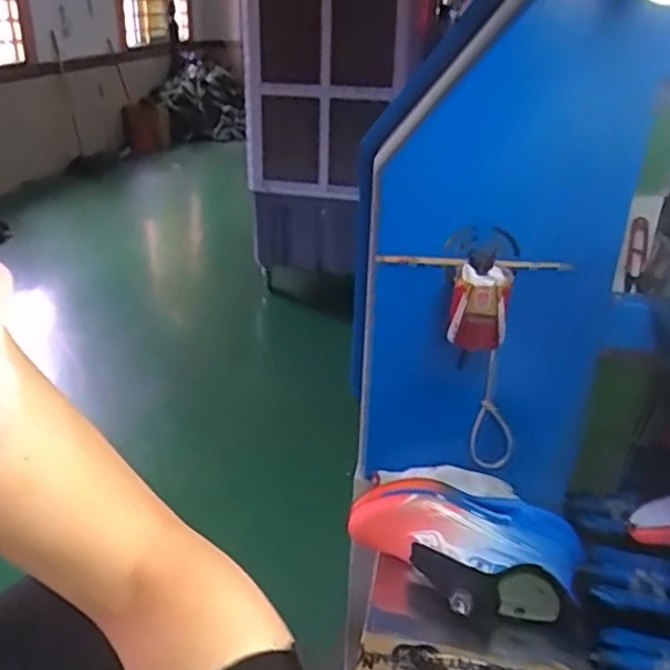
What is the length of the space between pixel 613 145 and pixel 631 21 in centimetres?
30.0

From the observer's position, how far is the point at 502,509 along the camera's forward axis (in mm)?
808

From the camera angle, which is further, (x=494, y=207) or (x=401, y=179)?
(x=401, y=179)

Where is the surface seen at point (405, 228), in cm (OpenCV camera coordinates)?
(15.5, -23.6, 156.2)

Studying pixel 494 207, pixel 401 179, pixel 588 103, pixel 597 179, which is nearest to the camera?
pixel 588 103

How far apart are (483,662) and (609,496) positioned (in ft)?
1.284

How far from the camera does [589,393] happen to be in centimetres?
92.3

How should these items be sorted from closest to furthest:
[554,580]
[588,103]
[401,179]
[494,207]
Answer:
[554,580]
[588,103]
[494,207]
[401,179]

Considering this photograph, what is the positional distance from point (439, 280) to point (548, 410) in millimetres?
281

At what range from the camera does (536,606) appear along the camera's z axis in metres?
0.739

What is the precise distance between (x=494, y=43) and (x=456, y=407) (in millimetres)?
525

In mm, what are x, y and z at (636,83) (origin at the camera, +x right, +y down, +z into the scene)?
(349, -291, 834)

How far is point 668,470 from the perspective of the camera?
0.982 metres

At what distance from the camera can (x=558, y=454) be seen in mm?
978

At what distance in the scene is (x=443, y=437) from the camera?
0.941m

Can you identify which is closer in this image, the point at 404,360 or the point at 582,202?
the point at 404,360

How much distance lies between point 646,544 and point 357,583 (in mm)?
384

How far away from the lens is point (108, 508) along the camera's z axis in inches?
12.61

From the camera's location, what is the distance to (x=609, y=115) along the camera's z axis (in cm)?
93.3

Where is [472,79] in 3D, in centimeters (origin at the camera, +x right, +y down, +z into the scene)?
(22.0, -40.9, 113.9)

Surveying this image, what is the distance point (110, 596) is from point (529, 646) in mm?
580

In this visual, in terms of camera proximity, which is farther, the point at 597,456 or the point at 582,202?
the point at 582,202

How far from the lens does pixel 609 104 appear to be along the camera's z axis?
2.985ft
